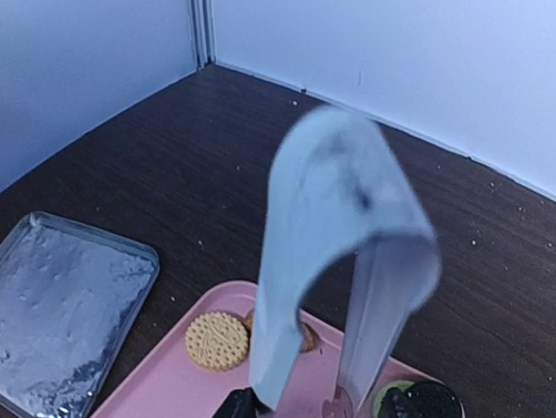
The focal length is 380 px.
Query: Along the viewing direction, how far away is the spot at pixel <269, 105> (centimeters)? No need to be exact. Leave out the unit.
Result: 52
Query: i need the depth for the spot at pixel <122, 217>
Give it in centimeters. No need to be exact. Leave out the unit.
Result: 37
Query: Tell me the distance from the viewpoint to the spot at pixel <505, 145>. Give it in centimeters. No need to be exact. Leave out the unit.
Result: 41
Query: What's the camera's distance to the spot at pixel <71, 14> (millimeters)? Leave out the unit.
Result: 424
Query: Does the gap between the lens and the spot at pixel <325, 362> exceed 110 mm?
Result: yes
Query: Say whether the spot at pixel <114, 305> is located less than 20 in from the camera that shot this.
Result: yes
